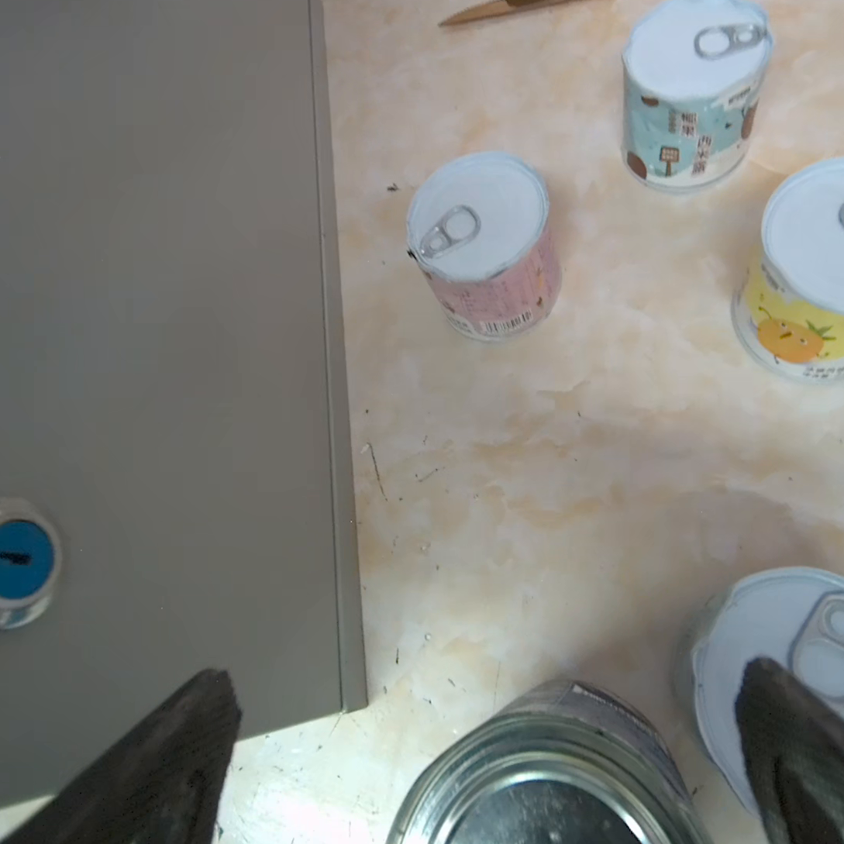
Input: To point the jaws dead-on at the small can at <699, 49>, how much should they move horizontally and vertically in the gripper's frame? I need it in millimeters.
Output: Right by 117mm; up by 114mm
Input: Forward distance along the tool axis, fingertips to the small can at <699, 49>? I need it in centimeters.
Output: 25.5cm
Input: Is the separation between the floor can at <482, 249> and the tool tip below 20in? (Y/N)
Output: Y
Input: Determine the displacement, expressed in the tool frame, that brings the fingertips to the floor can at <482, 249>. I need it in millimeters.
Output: Right by 2mm; up by 30mm; forward by 198mm
